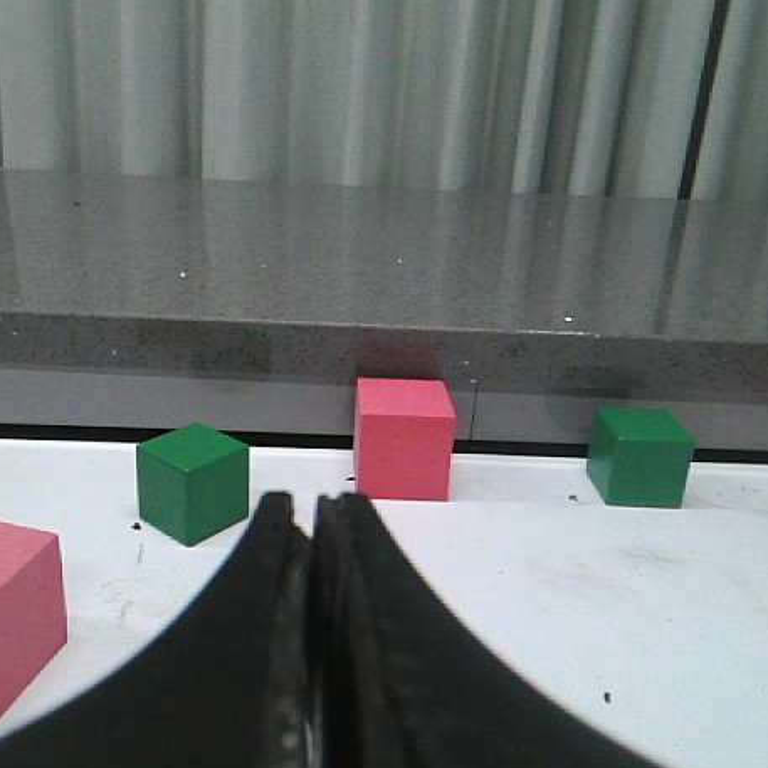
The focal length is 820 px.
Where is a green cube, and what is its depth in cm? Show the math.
Pixel: (194, 468)
Opposite edges: (192, 424), (192, 543)
Apparent span = 543 - 424 = 119 px
Physical span ≈ 7.2 cm
Distance from the camera = focal length * physical span / apparent span = 820 * 7.2 / 119 = 49.6 cm
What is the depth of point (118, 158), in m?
1.154
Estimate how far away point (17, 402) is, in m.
0.591
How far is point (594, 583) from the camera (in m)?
0.455
